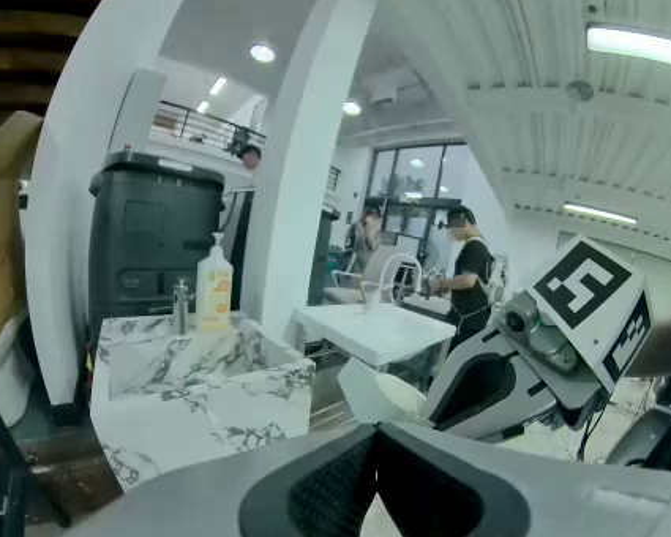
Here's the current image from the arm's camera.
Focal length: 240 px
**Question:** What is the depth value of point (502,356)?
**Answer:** Close to 14.9 cm.

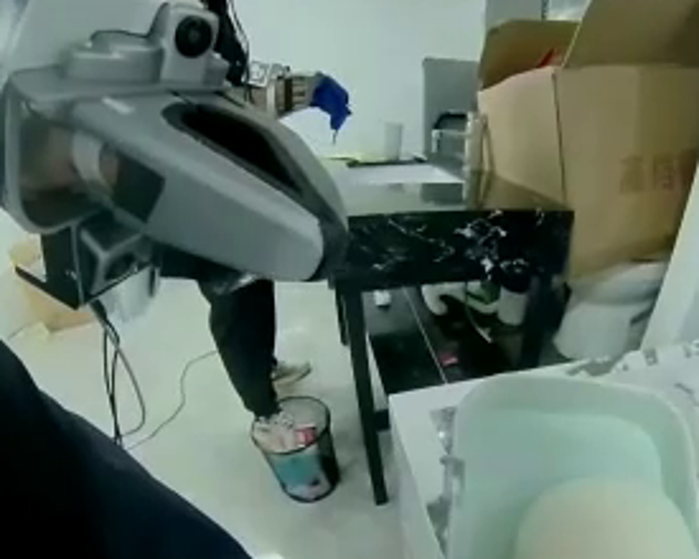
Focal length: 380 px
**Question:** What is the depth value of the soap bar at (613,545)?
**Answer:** Close to 7.5 cm.

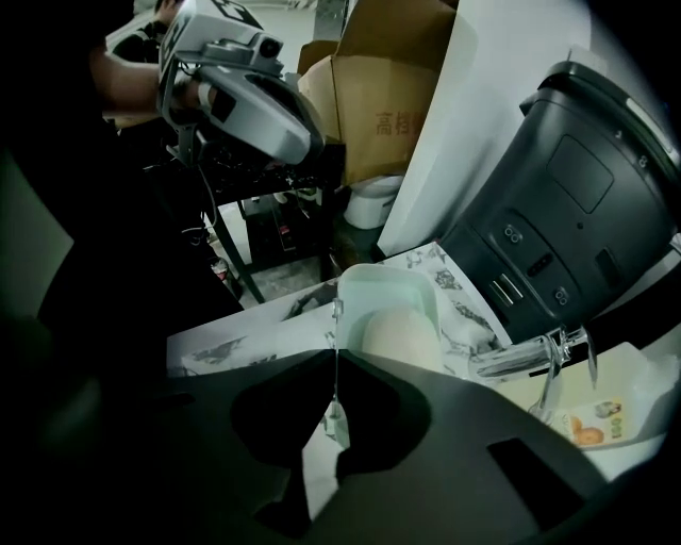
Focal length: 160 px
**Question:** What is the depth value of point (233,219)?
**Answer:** Close to 137.0 cm.

